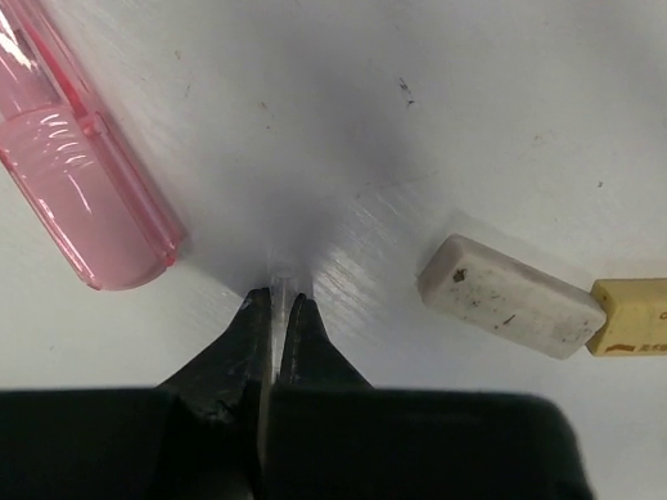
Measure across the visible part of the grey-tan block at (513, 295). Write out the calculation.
Actual size: about 2.2 cm
Opposite edges: (497, 335), (526, 265)
Apparent size = sqrt((526 - 497)^2 + (335 - 265)^2) = 76 px
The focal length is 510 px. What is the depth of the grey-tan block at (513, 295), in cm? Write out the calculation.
Distance from the camera = focal length * actual size / apparent size = 510 * 2.2 / 76 = 14.8 cm
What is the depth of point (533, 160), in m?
0.130
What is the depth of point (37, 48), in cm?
10.4
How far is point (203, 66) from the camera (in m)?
0.114
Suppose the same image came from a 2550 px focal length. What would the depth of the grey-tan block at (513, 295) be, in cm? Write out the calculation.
Distance from the camera = focal length * actual size / apparent size = 2550 * 2.2 / 76 = 73.8 cm
